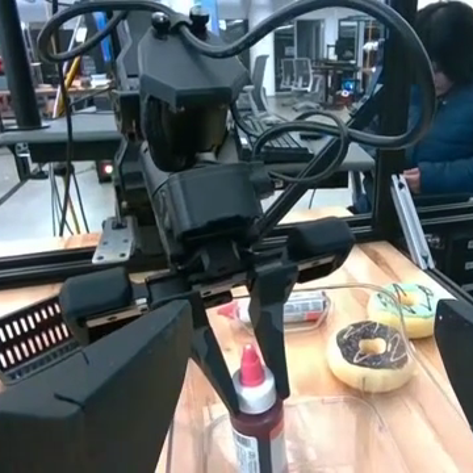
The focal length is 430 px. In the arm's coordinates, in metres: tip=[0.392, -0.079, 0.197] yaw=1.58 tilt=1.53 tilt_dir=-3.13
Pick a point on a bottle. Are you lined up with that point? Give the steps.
Bottle: pixel (258, 421)
Where the gripper would land if it went straight down: below the picture
Offset right in the picture ≈ -0.026 m
Offset up in the picture ≈ 0.097 m
Picture right, in the arm's axes = (cos(yaw), sin(yaw)) = (cos(1.58), sin(1.58)) = (-0.009, 1.000)
Picture up, in the arm's axes = (-sin(yaw), cos(yaw)) = (-1.000, -0.009)
Move = offset right · picture right + offset up · picture up = -0.026 · (-0.009, 1.000) + 0.097 · (-1.000, -0.009) = (-0.097, -0.027) m
Target = tip + move = (0.392, -0.079) + (-0.097, -0.027) = (0.295, -0.106) m
Length of the move = √((-0.097)² + (-0.027)²) = 0.101 m
Lined up (within 0.02 m)? 0.101 ≥ 0.02, so no
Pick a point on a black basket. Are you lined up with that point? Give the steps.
Black basket: pixel (21, 342)
Where the gripper would land if it went straight down: below the picture
Offset right in the picture ≈ -0.274 m
Offset up in the picture ≈ 0.254 m
Picture right, in the arm's axes = (cos(yaw), sin(yaw)) = (cos(1.58), sin(1.58)) = (-0.009, 1.000)
Picture up, in the arm's axes = (-sin(yaw), cos(yaw)) = (-1.000, -0.009)
Move = offset right · picture right + offset up · picture up = -0.274 · (-0.009, 1.000) + 0.254 · (-1.000, -0.009) = (-0.252, -0.276) m
Target = tip + move = (0.392, -0.079) + (-0.252, -0.276) = (0.140, -0.355) m
Length of the move = √((-0.252)² + (-0.276)²) = 0.374 m
Lined up (within 0.02 m)? 0.374 ≥ 0.02, so no
